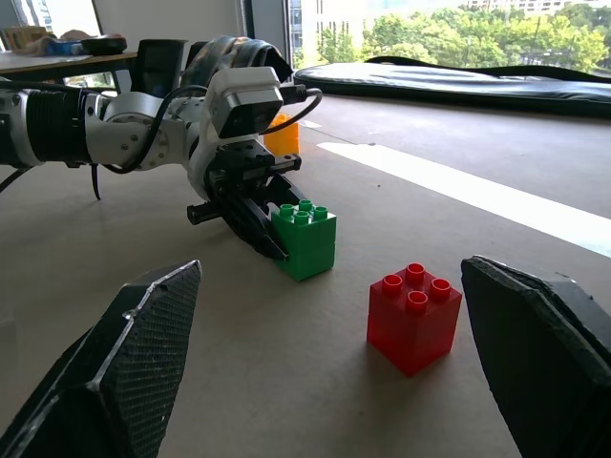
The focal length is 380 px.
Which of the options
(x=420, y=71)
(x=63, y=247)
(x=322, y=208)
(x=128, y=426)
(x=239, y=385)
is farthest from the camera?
(x=420, y=71)

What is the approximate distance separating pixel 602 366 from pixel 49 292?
28.6 centimetres

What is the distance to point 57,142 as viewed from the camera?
0.303 metres

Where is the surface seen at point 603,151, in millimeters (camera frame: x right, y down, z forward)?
(350, -89, 424)

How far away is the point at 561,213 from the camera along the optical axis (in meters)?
0.298

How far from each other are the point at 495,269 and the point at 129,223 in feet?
0.997

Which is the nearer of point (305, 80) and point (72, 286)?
point (72, 286)

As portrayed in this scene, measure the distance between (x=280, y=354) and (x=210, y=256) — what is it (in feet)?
0.359

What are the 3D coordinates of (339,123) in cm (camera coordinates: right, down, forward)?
(6.2, -15.7, 56.3)

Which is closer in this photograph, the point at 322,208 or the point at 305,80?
the point at 322,208

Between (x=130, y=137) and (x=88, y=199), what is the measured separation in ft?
0.311

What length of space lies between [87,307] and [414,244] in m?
0.223

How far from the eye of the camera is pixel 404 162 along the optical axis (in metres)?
0.412

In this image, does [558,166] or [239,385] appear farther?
[558,166]

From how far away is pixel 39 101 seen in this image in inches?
11.65

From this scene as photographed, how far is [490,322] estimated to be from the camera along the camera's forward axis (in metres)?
0.085

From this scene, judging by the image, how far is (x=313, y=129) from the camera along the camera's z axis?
0.541 m

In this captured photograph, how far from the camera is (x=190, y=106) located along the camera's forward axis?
32.5 centimetres

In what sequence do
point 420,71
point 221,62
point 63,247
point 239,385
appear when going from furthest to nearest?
point 221,62 → point 420,71 → point 63,247 → point 239,385

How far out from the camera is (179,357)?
0.084 metres

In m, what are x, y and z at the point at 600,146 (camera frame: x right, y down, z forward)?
(0.359, -0.097, 0.438)

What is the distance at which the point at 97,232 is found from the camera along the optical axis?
1.025ft

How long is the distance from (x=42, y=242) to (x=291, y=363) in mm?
239
